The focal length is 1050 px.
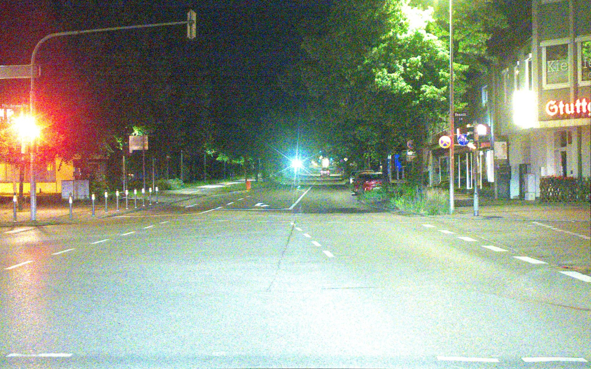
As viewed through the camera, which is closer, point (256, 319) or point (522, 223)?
point (256, 319)

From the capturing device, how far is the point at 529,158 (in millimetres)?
51246

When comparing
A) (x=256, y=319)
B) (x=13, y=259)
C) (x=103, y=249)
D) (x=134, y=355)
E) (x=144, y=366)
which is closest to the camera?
(x=144, y=366)

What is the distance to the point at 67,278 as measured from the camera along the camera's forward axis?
47.6 feet

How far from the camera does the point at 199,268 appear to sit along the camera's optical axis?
643 inches

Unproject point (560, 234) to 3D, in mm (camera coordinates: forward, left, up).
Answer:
(25733, -6503, -1301)

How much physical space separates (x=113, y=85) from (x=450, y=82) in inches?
911

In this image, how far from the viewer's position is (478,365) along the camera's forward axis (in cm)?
832

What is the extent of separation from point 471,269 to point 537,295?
3.49 metres

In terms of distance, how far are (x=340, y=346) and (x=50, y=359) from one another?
95.7 inches

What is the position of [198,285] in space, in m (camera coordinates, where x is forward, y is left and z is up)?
(14.00, 1.26, -1.38)

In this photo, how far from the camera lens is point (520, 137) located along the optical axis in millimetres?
51245

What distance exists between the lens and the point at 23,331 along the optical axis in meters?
9.93

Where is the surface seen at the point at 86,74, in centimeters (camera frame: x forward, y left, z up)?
(5848, 1145, 583)

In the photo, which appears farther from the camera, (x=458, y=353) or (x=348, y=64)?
(x=348, y=64)

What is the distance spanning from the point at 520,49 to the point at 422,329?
41.1 meters

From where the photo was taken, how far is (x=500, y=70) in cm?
5145

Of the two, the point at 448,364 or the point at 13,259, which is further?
the point at 13,259

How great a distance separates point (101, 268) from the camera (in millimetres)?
16144

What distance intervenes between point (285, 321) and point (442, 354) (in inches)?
89.1

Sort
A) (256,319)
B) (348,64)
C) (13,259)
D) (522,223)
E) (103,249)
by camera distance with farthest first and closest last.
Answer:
1. (348,64)
2. (522,223)
3. (103,249)
4. (13,259)
5. (256,319)

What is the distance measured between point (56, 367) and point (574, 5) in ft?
114

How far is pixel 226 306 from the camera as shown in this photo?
39.0 feet
